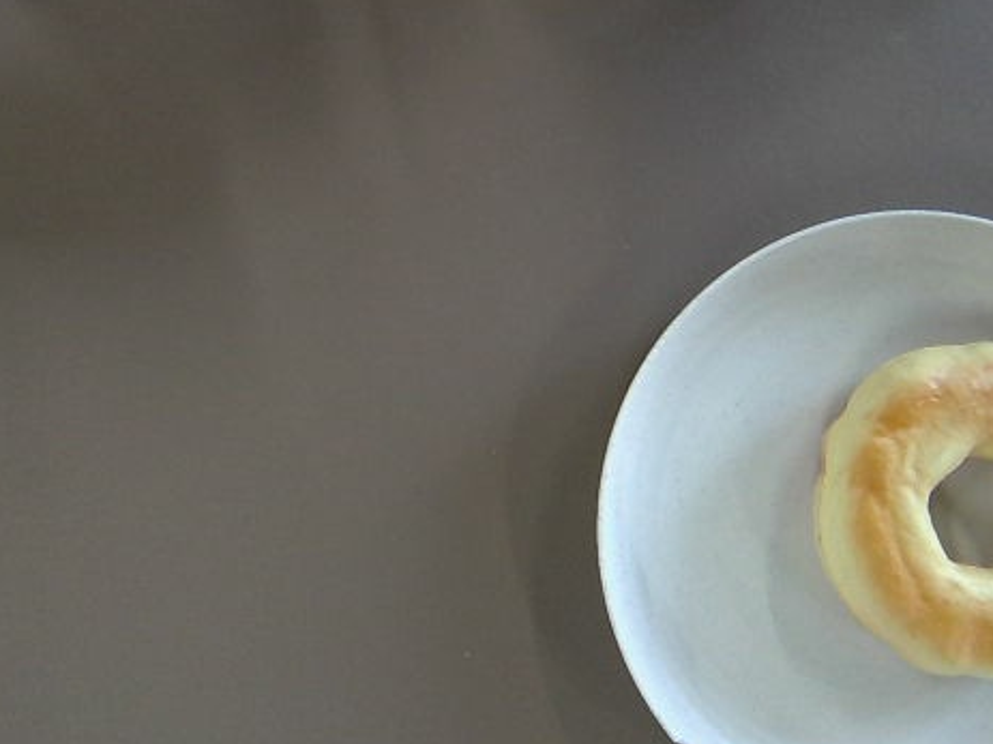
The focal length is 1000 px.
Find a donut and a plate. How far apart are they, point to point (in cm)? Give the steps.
Donut: at (944, 404), depth ≈ 30.7 cm
Plate: at (753, 665), depth ≈ 32.6 cm
Offset across the image ≈ 10.2 cm
Depth offset = 32.6 - 30.7 = 1.9 cm
Total distance = sqrt(offset across the image^2 + depth offset^2) = sqrt(10.2^2 + 1.9^2) = 10.4 cm
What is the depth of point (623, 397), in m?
0.335
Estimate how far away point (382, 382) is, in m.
0.334
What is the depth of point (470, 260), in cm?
33.7
